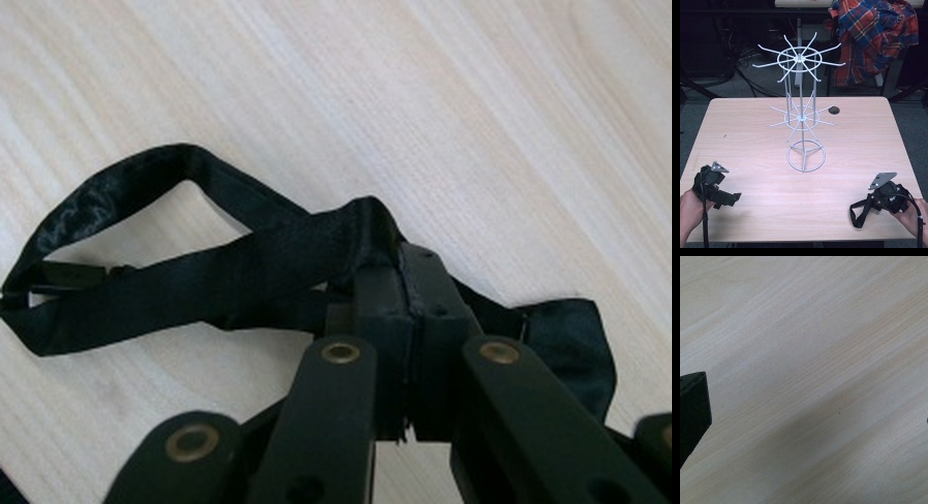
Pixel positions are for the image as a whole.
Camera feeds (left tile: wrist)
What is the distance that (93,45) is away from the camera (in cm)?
14.8

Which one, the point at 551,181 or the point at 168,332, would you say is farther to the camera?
the point at 551,181

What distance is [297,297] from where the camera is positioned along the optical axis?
0.128 m

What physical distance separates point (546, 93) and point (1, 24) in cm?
18.7

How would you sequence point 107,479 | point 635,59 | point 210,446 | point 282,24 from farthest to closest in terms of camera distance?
1. point 635,59
2. point 282,24
3. point 107,479
4. point 210,446

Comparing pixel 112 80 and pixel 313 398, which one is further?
pixel 112 80

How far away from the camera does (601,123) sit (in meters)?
0.173

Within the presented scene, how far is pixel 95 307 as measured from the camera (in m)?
0.129

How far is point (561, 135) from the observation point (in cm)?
17.0

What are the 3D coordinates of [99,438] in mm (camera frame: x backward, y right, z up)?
(-134, -68, -54)

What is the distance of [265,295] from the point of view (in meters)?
0.116

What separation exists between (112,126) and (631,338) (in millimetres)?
194

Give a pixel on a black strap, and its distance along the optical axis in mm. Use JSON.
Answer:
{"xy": [170, 277], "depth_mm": 113}

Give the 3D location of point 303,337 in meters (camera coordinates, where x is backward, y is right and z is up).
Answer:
(-0.136, -0.009, -0.025)

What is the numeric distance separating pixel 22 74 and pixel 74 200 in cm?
4.8

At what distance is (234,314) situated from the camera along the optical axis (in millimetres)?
141

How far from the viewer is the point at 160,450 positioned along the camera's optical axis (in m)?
0.056

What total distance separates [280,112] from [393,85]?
0.138 ft
